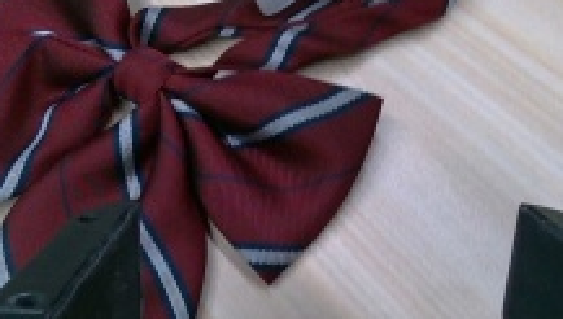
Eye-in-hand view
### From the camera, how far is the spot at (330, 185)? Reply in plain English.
Seen from the camera, the spot at (330, 185) lies at a depth of 0.149 metres.

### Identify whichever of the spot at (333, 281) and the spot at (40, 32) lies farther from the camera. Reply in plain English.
Of the spot at (333, 281) and the spot at (40, 32), the one farther from the camera is the spot at (40, 32).

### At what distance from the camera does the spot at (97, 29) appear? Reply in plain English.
Measured from the camera, the spot at (97, 29) is 0.162 metres away.

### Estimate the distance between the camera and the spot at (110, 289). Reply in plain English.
From the look of it, the spot at (110, 289) is 0.081 metres from the camera.

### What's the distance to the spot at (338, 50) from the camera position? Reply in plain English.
From the look of it, the spot at (338, 50) is 0.168 metres from the camera.

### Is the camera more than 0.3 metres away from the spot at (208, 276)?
no

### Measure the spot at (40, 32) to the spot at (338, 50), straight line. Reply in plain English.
In the real scene, the spot at (40, 32) and the spot at (338, 50) are separated by 0.091 metres, point to point.

